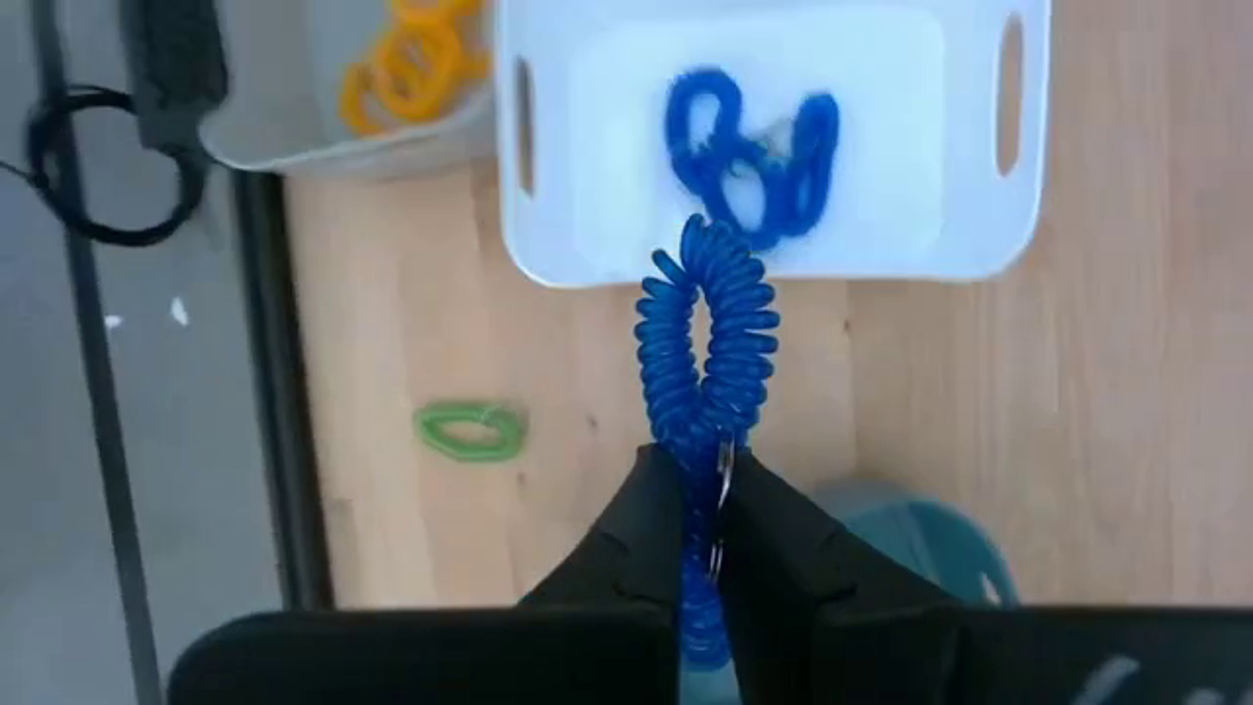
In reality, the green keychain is 3.0 cm wide.
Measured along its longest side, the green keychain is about 5.8 cm.
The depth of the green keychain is 33.4 cm.
